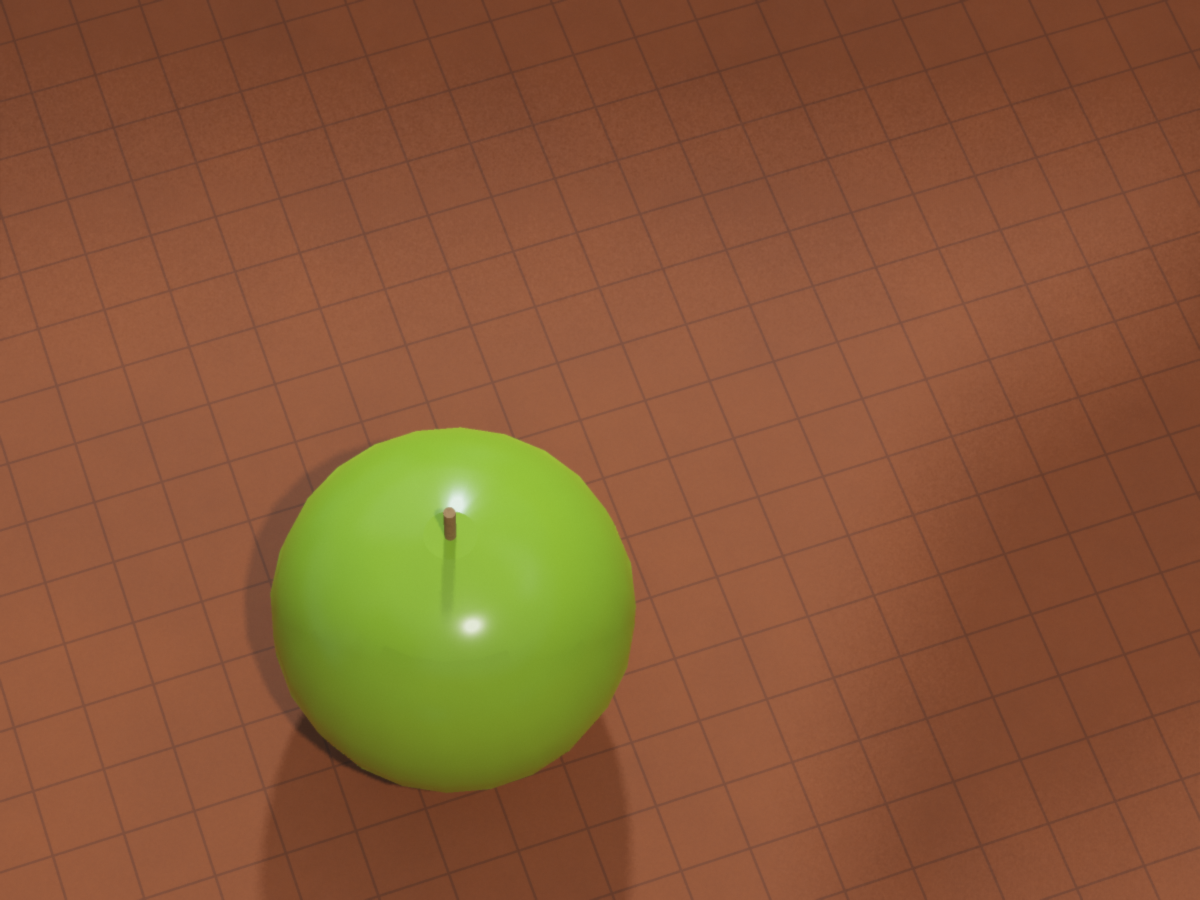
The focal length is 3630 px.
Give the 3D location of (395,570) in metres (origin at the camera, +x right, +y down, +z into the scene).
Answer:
(-0.041, 0.024, 0.726)

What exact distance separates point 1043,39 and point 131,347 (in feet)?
0.755

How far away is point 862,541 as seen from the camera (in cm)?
80.7

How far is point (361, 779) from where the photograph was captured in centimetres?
77.9

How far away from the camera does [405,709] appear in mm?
727

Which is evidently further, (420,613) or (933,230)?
(933,230)

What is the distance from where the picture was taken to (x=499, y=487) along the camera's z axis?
73.5cm

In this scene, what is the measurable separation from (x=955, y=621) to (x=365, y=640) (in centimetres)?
14.5

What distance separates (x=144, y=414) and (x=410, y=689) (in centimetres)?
12.7

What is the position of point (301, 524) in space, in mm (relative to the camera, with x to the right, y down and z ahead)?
(-61, 15, 746)

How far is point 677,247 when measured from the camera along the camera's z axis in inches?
33.13

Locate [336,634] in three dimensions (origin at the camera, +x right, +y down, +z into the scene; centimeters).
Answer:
(-5.3, 3.7, 72.9)

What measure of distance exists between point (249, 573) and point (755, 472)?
0.378 feet

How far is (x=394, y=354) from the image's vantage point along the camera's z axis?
2.714ft

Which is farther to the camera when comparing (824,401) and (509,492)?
(824,401)

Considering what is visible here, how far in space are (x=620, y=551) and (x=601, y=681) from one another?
2.8cm

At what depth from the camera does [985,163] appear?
854 mm

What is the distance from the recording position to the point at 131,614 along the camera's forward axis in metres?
0.796

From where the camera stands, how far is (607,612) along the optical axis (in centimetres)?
73.9

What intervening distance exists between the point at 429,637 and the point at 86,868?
10.2 cm

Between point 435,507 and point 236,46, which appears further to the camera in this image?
point 236,46
